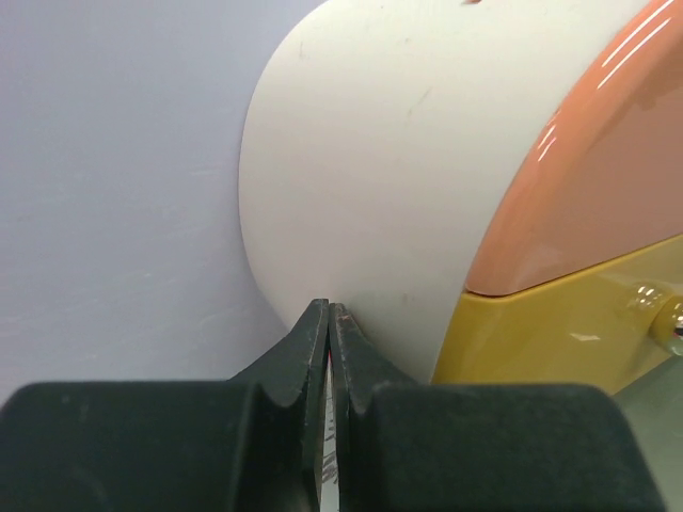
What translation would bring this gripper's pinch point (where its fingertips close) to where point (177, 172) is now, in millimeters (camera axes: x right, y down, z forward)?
(-76, -62, 58)

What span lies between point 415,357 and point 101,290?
0.175 m

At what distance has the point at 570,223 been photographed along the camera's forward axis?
0.312 feet

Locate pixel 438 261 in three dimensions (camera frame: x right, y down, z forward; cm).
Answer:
(2.6, 0.0, 10.3)

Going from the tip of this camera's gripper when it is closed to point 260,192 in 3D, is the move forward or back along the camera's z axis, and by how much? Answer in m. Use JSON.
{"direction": "forward", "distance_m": 0.042}

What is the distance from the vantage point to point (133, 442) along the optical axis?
31 millimetres

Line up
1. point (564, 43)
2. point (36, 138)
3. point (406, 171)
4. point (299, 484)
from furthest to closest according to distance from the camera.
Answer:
point (36, 138) → point (406, 171) → point (564, 43) → point (299, 484)

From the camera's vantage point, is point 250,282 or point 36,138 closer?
point 36,138

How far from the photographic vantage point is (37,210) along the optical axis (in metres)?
0.179

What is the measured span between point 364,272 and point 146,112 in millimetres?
125

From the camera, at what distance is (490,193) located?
9.3 cm

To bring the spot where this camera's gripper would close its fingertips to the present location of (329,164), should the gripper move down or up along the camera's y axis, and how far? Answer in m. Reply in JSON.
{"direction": "up", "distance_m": 0.049}

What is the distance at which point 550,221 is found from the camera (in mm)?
91

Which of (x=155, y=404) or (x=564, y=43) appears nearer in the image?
(x=155, y=404)

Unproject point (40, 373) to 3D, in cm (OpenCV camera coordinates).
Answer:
(-15.5, 6.0, 21.8)

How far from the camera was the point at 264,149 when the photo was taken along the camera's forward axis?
185 mm

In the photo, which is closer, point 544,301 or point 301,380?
point 301,380

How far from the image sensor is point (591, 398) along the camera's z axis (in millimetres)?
34

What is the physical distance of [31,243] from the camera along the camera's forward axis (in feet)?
0.606

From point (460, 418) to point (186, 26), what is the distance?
188mm

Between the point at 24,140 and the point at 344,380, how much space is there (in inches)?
6.44

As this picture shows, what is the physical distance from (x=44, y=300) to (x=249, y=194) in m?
0.112

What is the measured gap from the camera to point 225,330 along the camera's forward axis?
0.271 m

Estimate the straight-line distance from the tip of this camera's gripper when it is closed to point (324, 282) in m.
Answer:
0.010

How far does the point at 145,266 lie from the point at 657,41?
222 millimetres

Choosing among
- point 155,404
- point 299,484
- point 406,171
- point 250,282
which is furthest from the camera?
point 250,282

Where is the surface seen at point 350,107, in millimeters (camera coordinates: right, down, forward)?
(6, -48, 132)
